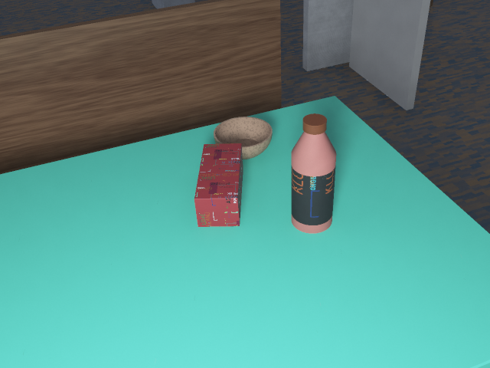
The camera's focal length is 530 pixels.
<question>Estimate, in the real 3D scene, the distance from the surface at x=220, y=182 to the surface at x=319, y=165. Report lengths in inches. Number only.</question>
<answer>6.3</answer>
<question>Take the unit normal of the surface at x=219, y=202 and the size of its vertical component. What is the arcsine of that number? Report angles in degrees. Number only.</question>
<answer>1</answer>
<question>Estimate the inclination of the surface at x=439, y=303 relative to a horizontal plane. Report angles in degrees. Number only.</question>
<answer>0</answer>
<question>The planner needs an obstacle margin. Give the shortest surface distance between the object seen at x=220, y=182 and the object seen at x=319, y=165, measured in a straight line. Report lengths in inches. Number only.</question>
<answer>2.9</answer>
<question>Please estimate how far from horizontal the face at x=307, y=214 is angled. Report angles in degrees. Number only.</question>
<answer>90</answer>
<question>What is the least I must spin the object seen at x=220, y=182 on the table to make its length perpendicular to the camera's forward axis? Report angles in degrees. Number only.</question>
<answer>88</answer>
